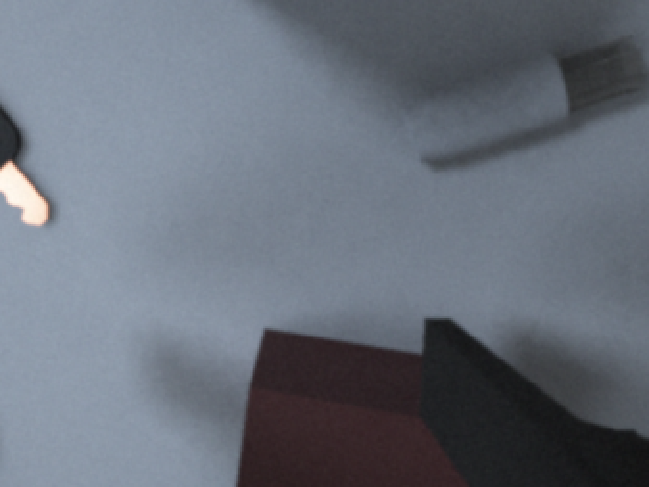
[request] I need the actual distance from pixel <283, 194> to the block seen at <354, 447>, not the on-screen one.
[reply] 0.063 m
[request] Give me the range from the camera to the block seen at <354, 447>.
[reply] 0.138 m
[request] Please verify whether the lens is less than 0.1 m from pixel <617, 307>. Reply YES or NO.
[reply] NO
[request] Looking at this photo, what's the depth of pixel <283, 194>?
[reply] 0.158 m
